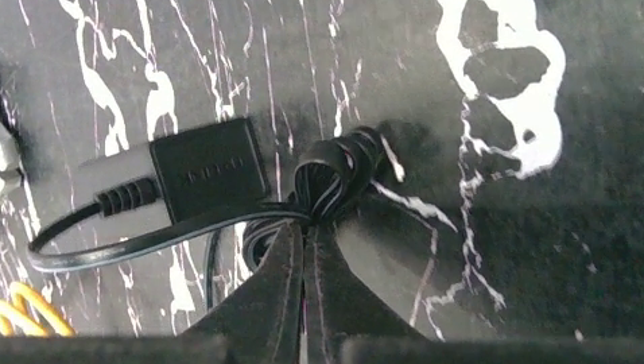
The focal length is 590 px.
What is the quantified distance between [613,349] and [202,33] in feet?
0.53

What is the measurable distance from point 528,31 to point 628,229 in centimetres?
4.1

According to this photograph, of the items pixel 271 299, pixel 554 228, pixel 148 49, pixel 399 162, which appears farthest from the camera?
pixel 148 49

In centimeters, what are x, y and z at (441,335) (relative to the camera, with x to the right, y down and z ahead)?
(2.9, 3.7, 14.4)

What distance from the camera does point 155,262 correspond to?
0.24 meters

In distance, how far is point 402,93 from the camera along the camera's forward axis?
13.3 centimetres

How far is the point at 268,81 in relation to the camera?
162 millimetres

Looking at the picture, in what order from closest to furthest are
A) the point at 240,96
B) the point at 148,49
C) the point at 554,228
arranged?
the point at 554,228
the point at 240,96
the point at 148,49

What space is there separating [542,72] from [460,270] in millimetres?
49

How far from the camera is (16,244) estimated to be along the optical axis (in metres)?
0.36

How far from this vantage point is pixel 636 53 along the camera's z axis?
0.10 metres

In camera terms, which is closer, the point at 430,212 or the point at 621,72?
the point at 621,72

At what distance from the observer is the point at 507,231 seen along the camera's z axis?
0.12 m

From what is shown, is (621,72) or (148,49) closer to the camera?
(621,72)

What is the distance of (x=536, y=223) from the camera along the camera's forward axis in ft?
0.39

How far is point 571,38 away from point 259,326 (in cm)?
7.4

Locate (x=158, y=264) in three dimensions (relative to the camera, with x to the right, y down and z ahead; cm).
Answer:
(-6.6, 3.3, 23.6)

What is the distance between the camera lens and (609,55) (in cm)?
10.1

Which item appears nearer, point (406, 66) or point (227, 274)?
point (406, 66)

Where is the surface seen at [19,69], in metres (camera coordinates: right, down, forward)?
(-0.150, -0.056, 0.285)

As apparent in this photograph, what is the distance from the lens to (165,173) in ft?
0.52

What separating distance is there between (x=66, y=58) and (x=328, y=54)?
0.497 feet

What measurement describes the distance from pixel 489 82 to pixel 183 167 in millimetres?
85
